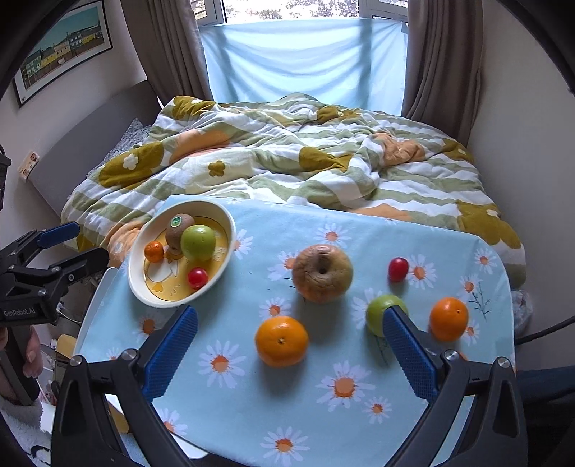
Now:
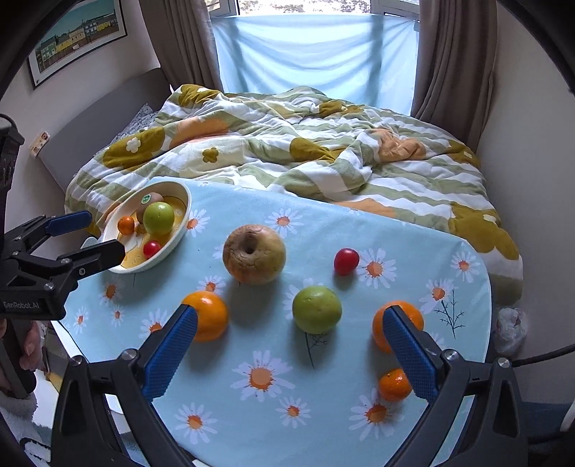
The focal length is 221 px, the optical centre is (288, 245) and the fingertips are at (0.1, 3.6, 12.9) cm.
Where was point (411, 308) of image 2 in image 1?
[457, 301]
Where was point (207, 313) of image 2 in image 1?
[290, 338]
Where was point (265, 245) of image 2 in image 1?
[340, 265]
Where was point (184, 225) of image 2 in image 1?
[232, 248]
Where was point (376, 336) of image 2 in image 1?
[436, 331]
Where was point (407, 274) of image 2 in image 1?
[444, 274]
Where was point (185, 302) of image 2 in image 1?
[261, 330]
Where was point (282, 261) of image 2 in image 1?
[351, 277]
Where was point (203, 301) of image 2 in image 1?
[283, 327]
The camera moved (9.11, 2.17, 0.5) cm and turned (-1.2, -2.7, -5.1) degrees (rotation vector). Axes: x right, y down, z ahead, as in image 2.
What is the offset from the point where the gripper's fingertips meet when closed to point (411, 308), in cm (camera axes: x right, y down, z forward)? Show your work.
Same point in image 1: (457, 301)
Lens distortion: too large to triangulate
Depth by eye ≈ 20.0 cm
Right of the camera ≈ 13.0 cm
Down from the camera ≈ 6.5 cm
From the fingertips = (right, down, depth) - fingertips = (13.0, 6.5, 20.0) - (0.1, 3.6, 12.9) = (12.9, 2.9, 7.1) cm
Would the fingertips close on that exact spot? no
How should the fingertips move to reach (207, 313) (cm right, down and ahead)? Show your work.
Same point in image 1: (290, 338)
Lens distortion: too large to triangulate
Depth by eye ≈ 21.0 cm
Right of the camera ≈ -8.3 cm
Down from the camera ≈ 6.9 cm
From the fingertips = (right, down, depth) - fingertips = (-8.3, 6.9, 21.0) - (0.1, 3.6, 12.9) = (-8.4, 3.3, 8.1) cm
Would the fingertips close on that exact spot? no
